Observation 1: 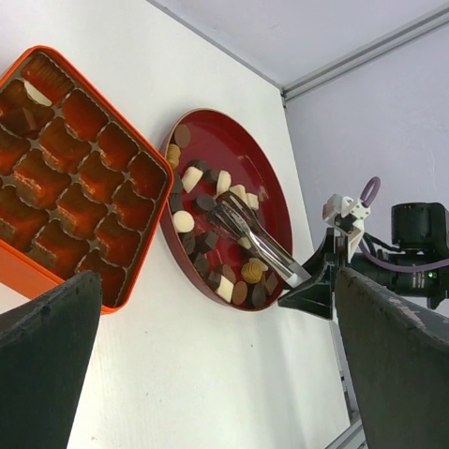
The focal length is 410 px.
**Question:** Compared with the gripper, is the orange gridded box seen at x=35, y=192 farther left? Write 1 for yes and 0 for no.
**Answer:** 1

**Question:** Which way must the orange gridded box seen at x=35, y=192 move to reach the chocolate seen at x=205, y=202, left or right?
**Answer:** right

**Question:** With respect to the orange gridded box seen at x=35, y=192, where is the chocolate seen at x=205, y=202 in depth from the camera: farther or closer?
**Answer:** farther

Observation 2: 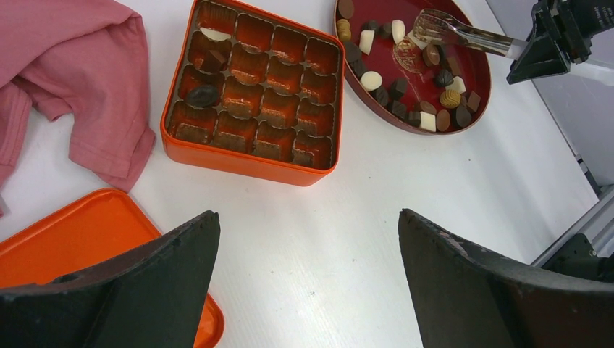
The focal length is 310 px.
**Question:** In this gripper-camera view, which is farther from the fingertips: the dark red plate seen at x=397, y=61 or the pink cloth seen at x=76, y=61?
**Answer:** the dark red plate

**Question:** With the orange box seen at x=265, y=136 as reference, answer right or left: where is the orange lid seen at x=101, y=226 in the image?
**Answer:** left

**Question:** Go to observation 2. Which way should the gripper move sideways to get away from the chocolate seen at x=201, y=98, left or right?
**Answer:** right

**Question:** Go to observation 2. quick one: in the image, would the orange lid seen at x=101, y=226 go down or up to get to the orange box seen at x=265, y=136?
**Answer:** up

